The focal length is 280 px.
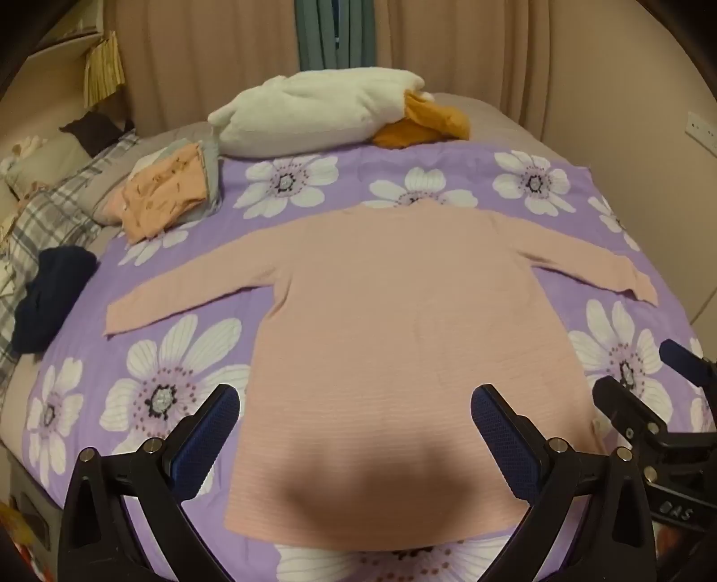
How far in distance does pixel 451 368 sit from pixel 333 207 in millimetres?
376

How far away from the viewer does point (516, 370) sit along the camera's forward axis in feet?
0.850

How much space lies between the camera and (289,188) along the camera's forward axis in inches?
22.17

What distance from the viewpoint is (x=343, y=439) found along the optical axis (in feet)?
0.761

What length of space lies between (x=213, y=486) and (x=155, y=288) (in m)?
0.355

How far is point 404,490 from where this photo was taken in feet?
0.646

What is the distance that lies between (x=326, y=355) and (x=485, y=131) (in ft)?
2.847

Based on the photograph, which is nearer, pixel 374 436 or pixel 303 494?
pixel 303 494

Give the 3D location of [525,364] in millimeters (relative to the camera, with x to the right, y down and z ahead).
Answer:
(187, 64, 262)

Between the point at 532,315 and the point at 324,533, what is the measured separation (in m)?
0.333

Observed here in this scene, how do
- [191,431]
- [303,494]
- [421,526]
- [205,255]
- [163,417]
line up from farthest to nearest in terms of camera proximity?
[205,255] → [163,417] → [303,494] → [421,526] → [191,431]

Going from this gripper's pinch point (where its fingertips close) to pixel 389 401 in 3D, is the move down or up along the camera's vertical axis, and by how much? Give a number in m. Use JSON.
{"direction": "down", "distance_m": 0.056}

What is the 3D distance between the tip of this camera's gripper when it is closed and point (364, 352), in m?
0.159

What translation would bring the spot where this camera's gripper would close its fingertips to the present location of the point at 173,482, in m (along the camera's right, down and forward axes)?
(-0.052, 0.015, -0.077)

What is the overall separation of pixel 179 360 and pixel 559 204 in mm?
798

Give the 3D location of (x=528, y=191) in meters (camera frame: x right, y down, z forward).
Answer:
(0.410, -0.277, 0.529)

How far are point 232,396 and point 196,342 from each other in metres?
0.267

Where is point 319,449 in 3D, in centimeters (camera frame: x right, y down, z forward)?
(-3.5, 13.0, 22.7)

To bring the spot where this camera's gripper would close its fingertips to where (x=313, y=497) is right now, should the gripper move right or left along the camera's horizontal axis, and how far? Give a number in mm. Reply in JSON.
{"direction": "left", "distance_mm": 38}

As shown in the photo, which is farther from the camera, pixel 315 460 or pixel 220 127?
pixel 220 127

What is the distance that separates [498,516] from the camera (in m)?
0.167

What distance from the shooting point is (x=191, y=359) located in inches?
11.71

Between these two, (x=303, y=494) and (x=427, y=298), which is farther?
(x=427, y=298)

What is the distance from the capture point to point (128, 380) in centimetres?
27.4

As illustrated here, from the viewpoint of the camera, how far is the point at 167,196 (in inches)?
19.58

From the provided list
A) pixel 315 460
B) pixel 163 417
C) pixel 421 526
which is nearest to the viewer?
pixel 421 526

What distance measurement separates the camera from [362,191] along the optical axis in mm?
533
